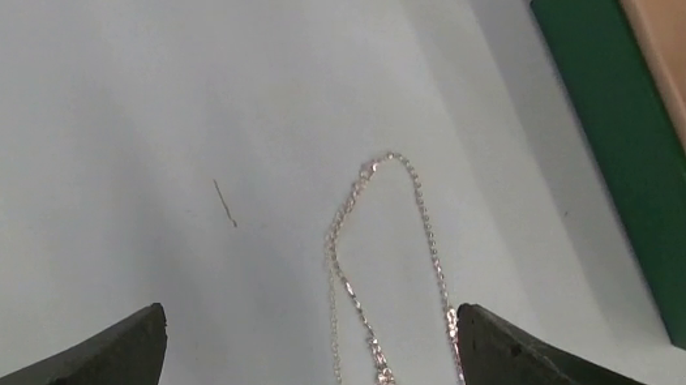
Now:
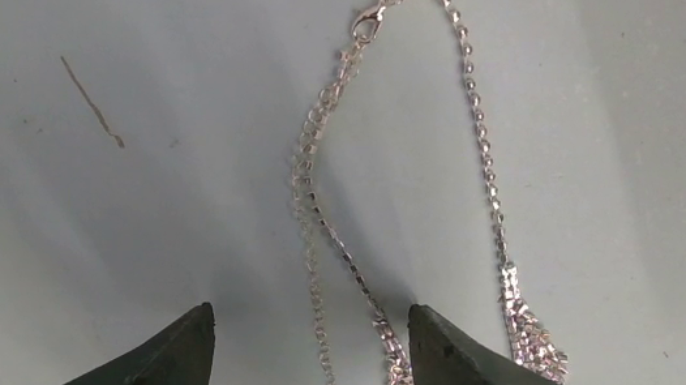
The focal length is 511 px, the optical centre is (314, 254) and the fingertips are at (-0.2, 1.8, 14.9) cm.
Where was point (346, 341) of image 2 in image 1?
[351, 355]
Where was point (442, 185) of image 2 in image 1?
[408, 257]
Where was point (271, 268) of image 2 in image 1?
[310, 301]
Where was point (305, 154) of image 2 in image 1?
[334, 235]
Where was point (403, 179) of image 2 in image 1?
[387, 253]
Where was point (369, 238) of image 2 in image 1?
[367, 288]
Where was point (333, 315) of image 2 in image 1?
[343, 336]
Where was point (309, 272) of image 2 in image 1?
[331, 306]
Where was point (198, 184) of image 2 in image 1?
[274, 249]
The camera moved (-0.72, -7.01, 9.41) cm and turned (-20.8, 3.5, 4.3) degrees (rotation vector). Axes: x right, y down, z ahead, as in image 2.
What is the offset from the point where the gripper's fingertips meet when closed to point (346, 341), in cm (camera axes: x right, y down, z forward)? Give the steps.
Same point in image 1: (351, 355)
Lens distortion: small
Corrected for the turn = (351, 355) rotated by (20.8, -3.5, -4.3) degrees = (320, 166)
Shift in y = 166 - 341 = -175 px
Pixels from centre = 166 - 254 = -88 px
Depth = (focal length · move down - pixels from centre · move ahead) / shift = (511 · (-7.01) - (-88) · 9.41) / (-175) = (-3582.11 - (-828.08)) / (-175) = -2754.03 / (-175) = 15.7 cm
Right of the camera = (x - centre x) · depth / focal length = (346 - 314) · 15.7 / 511 = 1.0 cm
Down from the camera = (y - centre y) · depth / focal length = (341 - 254) · 15.7 / 511 = 2.7 cm
Offset = (right, down, depth) - fingertips = (1.0, 2.7, 15.7) - (-0.2, 1.8, 14.9) = (1.2, 0.9, 0.8) cm
Would closing now pinch that exact spot? maybe
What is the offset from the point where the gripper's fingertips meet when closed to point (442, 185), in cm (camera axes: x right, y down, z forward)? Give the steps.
Same point in image 1: (408, 257)
Lens distortion: small
Corrected for the turn = (408, 257) rotated by (20.8, -3.5, -4.3) degrees = (374, 58)
Shift in y = 58 - 185 = -127 px
Pixels from centre = 58 - 254 = -196 px
Depth = (focal length · move down - pixels from centre · move ahead) / shift = (511 · (-7.01) - (-196) · 9.41) / (-127) = (-3582.11 - (-1844.36)) / (-127) = -1737.75 / (-127) = 13.7 cm
Right of the camera = (x - centre x) · depth / focal length = (442 - 314) · 13.7 / 511 = 3.4 cm
Down from the camera = (y - centre y) · depth / focal length = (185 - 254) · 13.7 / 511 = -1.8 cm
Offset = (right, down, depth) - fingertips = (3.4, -1.8, 13.7) - (-0.2, 1.8, 14.9) = (3.6, -3.6, -1.2) cm
Would closing now pinch that exact spot? no
